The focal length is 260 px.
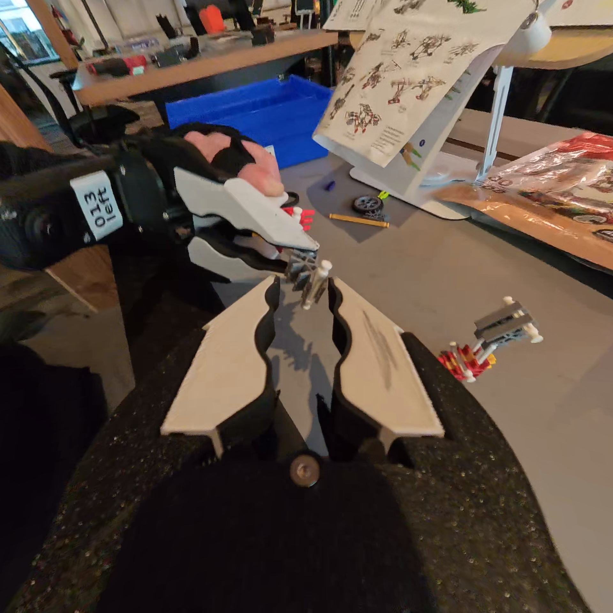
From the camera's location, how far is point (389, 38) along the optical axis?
0.289 metres

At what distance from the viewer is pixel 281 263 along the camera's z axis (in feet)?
0.550

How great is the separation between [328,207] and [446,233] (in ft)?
0.568

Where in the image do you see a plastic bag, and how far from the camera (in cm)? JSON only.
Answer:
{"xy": [547, 185], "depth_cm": 35.9}

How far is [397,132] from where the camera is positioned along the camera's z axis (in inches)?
9.88

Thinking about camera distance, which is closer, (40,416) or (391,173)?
(40,416)

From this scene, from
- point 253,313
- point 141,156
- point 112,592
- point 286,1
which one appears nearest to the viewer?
point 112,592

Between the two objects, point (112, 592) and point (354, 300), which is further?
point (354, 300)

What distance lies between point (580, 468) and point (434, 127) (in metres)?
0.318

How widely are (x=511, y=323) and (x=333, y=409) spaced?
148 millimetres

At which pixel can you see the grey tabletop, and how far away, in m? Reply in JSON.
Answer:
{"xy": [448, 265], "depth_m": 0.294}

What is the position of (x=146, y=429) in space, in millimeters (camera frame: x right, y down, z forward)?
(-39, 30, 62)

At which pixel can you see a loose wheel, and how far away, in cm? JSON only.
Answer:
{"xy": [368, 204], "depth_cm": 38.5}

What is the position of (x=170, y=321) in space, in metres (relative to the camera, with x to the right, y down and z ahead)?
(-0.139, 0.015, 0.261)

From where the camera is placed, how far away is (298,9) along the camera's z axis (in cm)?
245.0

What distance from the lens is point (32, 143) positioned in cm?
58.2

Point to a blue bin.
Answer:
(258,109)

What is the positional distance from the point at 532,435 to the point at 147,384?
0.790ft

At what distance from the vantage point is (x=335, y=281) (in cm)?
12.9

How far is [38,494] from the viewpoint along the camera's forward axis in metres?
0.199

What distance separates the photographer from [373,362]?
0.267 feet

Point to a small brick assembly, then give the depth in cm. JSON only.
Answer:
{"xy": [306, 277], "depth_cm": 14.2}

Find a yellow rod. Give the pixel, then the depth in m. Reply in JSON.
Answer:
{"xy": [358, 220], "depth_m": 0.362}
